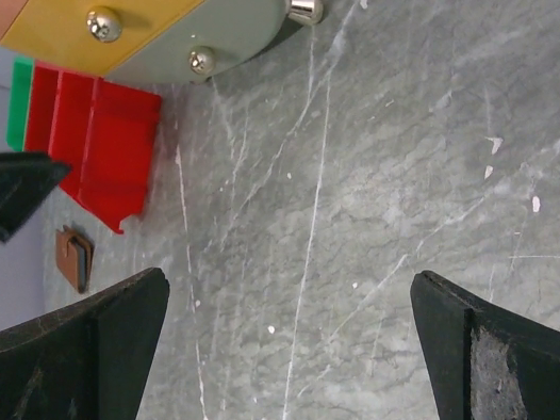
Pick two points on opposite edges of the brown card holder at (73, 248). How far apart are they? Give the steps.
Real size ≈ 8.6 cm
Edge pixels: (73, 230), (73, 287)
Size in pixels = 287 - 230 = 57 px
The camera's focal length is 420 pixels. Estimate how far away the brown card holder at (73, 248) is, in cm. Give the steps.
Depth = focal length * real size / size in pixels = 420 * 8.6 / 57 = 63.4 cm
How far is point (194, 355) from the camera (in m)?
0.437
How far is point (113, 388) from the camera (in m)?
0.109
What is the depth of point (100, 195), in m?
0.471
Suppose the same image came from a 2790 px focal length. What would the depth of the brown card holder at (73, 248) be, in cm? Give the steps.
Depth = focal length * real size / size in pixels = 2790 * 8.6 / 57 = 420.9 cm
